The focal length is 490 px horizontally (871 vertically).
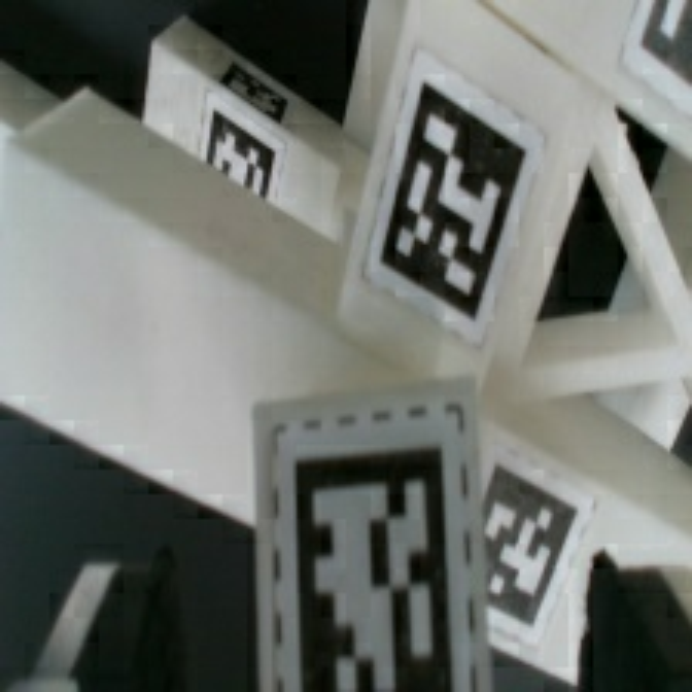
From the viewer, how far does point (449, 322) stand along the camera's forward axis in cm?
8.5

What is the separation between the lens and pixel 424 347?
8.7cm

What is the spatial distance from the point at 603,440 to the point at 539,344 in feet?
0.069

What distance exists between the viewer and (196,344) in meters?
0.084

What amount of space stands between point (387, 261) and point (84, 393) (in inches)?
2.13

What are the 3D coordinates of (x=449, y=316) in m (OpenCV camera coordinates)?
(0.017, -0.002, 0.085)

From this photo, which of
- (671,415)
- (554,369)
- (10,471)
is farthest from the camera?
(10,471)

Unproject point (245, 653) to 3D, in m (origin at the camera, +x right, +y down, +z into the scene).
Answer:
(-0.051, 0.085, 0.238)

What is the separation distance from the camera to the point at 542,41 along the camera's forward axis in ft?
0.244

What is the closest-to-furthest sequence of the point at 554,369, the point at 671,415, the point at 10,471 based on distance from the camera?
1. the point at 554,369
2. the point at 671,415
3. the point at 10,471

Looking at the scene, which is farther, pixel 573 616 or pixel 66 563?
pixel 66 563

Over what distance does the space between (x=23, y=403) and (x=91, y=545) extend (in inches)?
6.04

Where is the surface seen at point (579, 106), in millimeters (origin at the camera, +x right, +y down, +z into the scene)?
(39, -22, 84)

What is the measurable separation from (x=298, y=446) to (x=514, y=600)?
0.200 ft

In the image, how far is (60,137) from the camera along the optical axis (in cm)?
8.3

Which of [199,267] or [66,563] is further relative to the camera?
[66,563]

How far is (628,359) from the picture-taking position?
0.097m

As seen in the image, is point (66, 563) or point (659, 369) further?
point (66, 563)

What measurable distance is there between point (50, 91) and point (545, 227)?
0.163 meters

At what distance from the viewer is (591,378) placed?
0.319 ft

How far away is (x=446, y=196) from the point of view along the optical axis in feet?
0.263

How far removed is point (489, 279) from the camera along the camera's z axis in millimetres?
84

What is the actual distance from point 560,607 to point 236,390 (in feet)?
0.229
